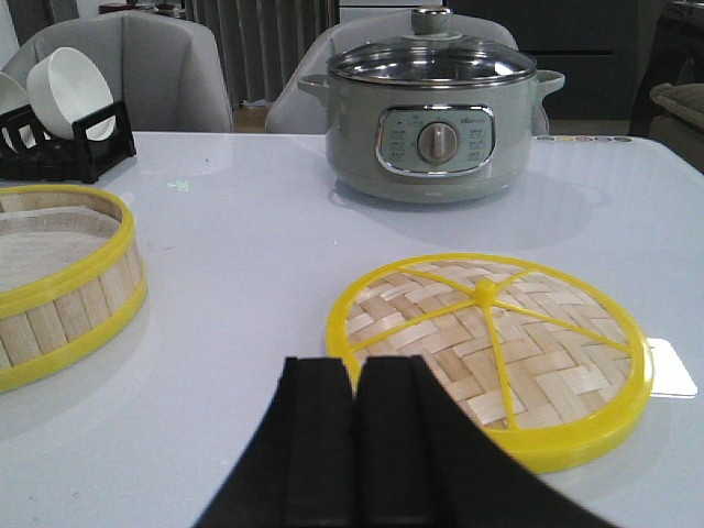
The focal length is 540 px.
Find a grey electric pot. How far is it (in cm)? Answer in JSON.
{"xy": [431, 107], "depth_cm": 53.3}
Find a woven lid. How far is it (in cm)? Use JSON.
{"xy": [536, 354], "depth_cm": 33.8}
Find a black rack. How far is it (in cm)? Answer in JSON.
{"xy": [79, 158], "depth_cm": 66.9}
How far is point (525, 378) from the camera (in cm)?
32.3
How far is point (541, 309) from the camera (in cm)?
37.7
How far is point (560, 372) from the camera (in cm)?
32.8
